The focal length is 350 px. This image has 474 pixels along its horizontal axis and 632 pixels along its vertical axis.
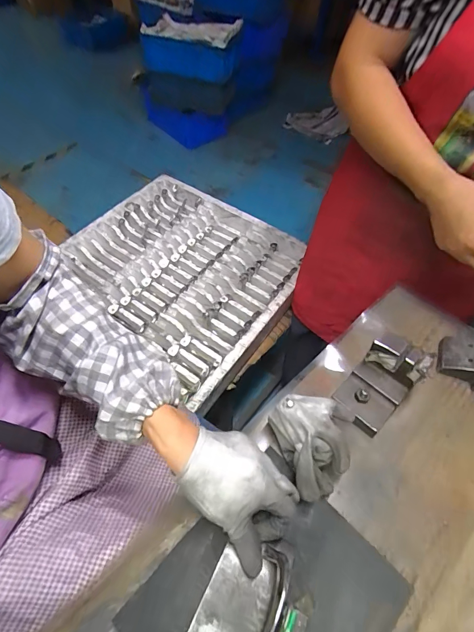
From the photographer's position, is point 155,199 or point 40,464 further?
point 155,199

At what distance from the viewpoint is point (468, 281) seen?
1.821 feet

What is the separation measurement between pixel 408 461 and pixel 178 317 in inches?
20.92

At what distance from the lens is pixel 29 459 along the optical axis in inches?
15.44

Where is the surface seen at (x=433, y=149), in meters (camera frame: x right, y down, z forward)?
(0.244, -0.206, 0.438)

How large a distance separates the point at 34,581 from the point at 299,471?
286mm

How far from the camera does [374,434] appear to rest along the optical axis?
39.8cm

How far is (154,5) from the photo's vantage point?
2072mm

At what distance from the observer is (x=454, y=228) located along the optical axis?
0.421 meters

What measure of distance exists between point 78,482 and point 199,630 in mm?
220

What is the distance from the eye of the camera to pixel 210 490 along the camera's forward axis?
0.304 meters

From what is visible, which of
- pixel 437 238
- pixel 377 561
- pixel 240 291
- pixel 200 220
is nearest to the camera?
pixel 377 561

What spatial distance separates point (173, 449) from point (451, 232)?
401mm

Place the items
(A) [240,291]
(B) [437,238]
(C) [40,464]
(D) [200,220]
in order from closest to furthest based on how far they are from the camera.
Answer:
(C) [40,464], (B) [437,238], (A) [240,291], (D) [200,220]

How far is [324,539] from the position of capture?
34.2cm

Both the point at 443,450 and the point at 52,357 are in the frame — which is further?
the point at 443,450

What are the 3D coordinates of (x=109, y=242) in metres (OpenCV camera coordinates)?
(-0.336, -0.195, 0.935)

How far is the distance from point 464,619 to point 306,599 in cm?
19.5

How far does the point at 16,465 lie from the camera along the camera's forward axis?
1.261 ft

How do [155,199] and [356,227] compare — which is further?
[155,199]

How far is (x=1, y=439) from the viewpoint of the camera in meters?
0.363

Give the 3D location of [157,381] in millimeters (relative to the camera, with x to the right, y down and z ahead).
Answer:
(-77, 63, 339)

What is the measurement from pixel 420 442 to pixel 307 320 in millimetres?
469
